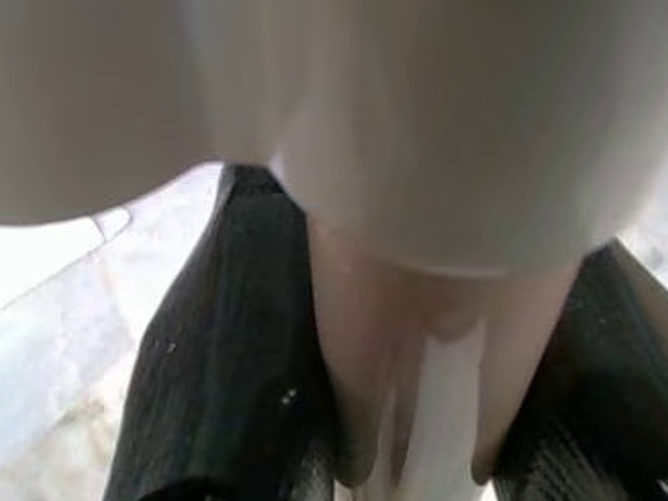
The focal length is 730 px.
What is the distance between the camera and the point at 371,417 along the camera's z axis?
0.211 feet

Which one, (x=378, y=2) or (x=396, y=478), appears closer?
(x=378, y=2)

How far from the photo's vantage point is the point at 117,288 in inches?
33.32

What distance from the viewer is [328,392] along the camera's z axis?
63mm

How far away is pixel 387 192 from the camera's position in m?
0.061

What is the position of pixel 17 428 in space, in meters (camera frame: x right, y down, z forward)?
(-0.328, 0.182, 0.756)

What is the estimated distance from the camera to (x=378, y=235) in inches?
2.51

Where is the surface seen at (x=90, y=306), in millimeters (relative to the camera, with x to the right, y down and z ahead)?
(-281, 64, 833)

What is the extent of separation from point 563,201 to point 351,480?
0.107ft

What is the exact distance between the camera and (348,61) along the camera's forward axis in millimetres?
52

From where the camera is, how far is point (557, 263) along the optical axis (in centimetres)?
6.6

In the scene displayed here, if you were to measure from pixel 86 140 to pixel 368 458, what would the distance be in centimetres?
3.8

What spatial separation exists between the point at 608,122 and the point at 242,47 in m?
0.029

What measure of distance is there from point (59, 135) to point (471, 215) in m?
0.035

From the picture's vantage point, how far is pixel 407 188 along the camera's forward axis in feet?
0.195

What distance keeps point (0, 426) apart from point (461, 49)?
0.815m

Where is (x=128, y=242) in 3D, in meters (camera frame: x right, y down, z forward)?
(-0.254, -0.011, 0.884)

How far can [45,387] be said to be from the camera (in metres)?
0.779

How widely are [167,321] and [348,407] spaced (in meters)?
0.020
